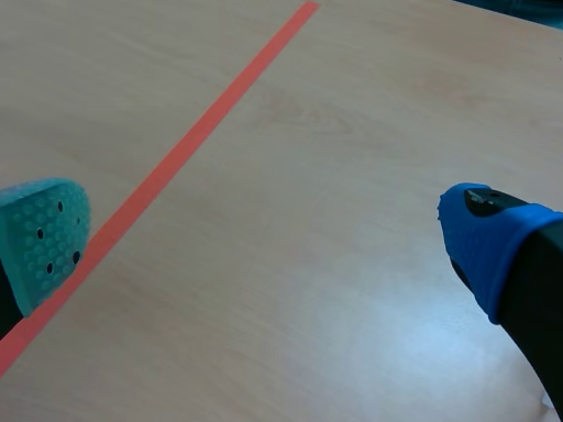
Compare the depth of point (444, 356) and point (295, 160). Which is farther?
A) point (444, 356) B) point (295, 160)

B) point (295, 160)

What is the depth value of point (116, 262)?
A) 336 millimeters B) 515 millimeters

A) 336 millimeters

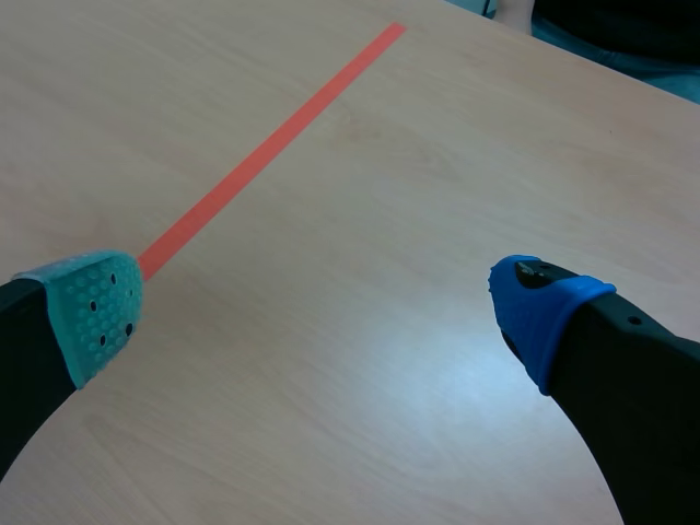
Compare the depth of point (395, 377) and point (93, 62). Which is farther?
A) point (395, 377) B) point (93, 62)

B) point (93, 62)

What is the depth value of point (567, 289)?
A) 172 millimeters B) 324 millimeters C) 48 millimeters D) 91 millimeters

D) 91 millimeters

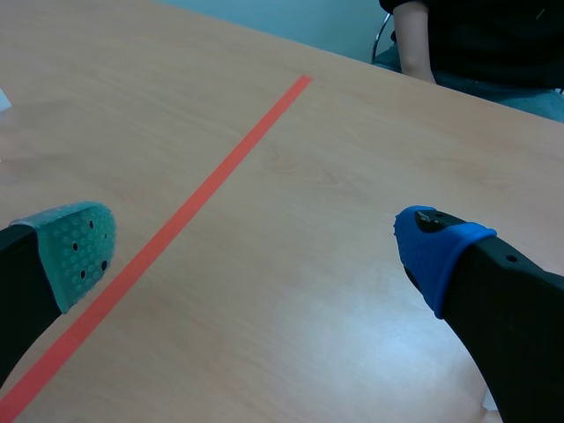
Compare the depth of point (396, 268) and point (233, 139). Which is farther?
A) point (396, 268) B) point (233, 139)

B) point (233, 139)

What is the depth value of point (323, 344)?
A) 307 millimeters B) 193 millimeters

A) 307 millimeters

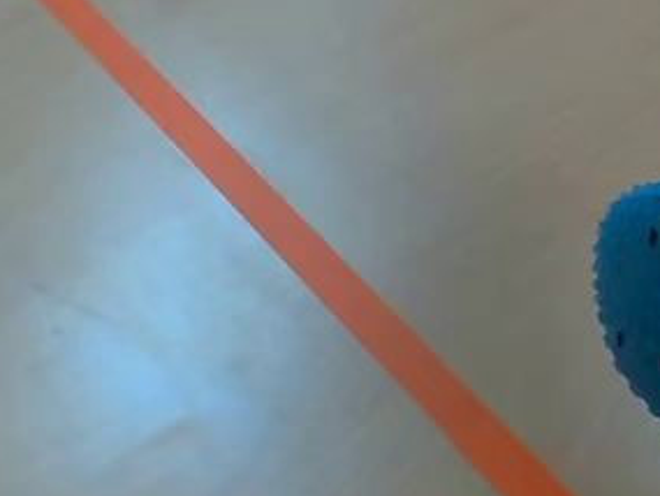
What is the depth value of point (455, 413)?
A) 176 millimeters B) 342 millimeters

B) 342 millimeters

